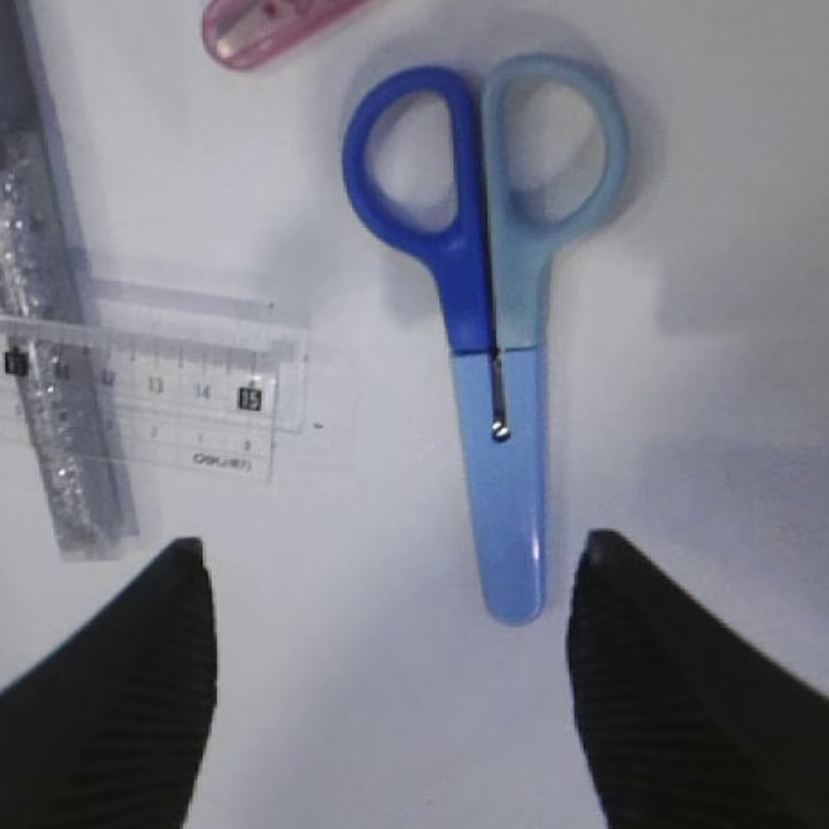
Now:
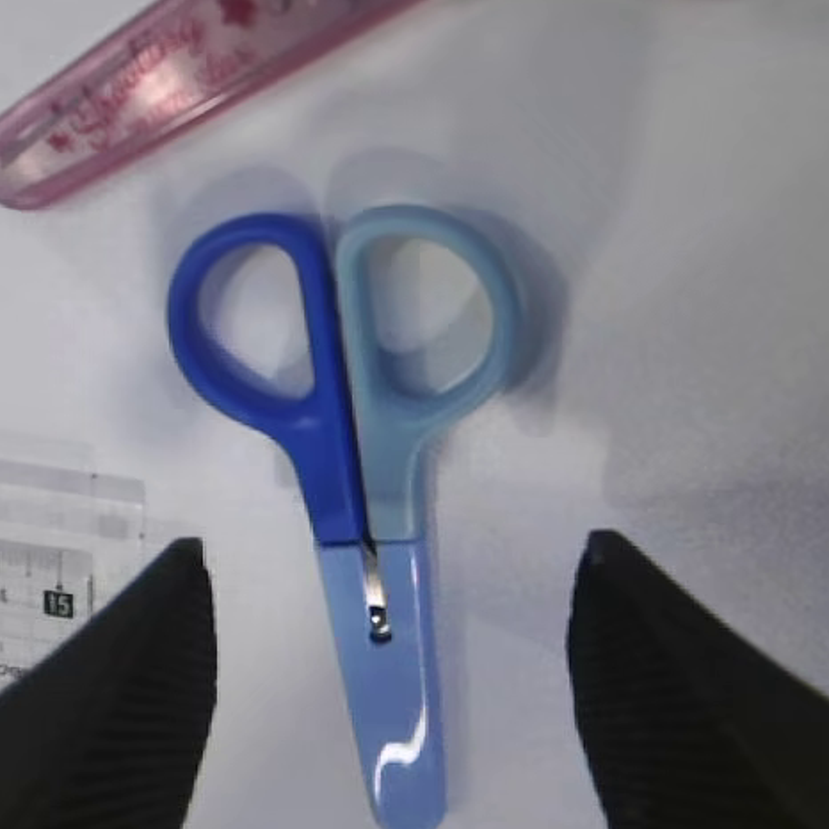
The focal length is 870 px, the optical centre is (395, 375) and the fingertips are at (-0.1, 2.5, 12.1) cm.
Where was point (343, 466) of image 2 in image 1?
[477, 285]
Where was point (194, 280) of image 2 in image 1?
[367, 125]
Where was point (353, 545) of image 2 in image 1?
[482, 353]
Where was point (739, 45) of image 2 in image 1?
out of view
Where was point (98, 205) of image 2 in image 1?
[294, 66]
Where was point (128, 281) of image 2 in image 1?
[313, 129]
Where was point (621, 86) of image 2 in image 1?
out of view
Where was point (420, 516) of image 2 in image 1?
[539, 328]
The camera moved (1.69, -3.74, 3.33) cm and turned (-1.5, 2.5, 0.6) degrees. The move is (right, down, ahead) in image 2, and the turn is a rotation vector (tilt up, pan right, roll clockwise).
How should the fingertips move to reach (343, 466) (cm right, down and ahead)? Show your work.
Same point in image 1: (477, 285)
Lens distortion: small
With the camera's turn undone = (477, 285) rotated by (1.5, -2.5, -0.6) degrees = (438, 262)
Disparity in y = 262 − 466 = -204 px
Pixels from centre = 262 − 375 = -113 px
Depth = (focal length × move down − pixels from centre × move ahead) / disparity = (870 × (-3.74) − (-113) × 3.33) / (-204) = (-3253.8 − (-376.29)) / (-204) = -2877.51 / (-204) = 14.1 cm
Right of the camera = (x − centre x) × depth / focal length = (343 − 395) × 14.1 / 870 = -0.8 cm
Down from the camera = (y − centre y) × depth / focal length = (466 − 375) × 14.1 / 870 = 1.5 cm
Offset = (right, down, depth) − fingertips = (-0.8, 1.5, 14.1) − (-0.1, 2.5, 12.1) = (-0.7, -1.0, 2.0) cm
Is that point where the fingertips would close? no
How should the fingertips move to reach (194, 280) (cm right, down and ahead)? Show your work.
Same point in image 1: (367, 125)
Lens distortion: small
With the camera's turn undone = (367, 125) rotated by (1.5, -2.5, -0.6) degrees = (326, 100)
Disparity in y = 100 − 280 = -180 px
Pixels from centre = 100 − 375 = -275 px
Depth = (focal length × move down − pixels from centre × move ahead) / disparity = (870 × (-3.74) − (-275) × 3.33) / (-180) = (-3253.8 − (-915.75)) / (-180) = -2338.05 / (-180) = 13.0 cm
Right of the camera = (x − centre x) × depth / focal length = (194 − 395) × 13.0 / 870 = -3.0 cm
Down from the camera = (y − centre y) × depth / focal length = (280 − 375) × 13.0 / 870 = -1.4 cm
Offset = (right, down, depth) − fingertips = (-3.0, -1.4, 13.0) − (-0.1, 2.5, 12.1) = (-2.9, -3.9, 0.9) cm
Is that point where the fingertips would close? no
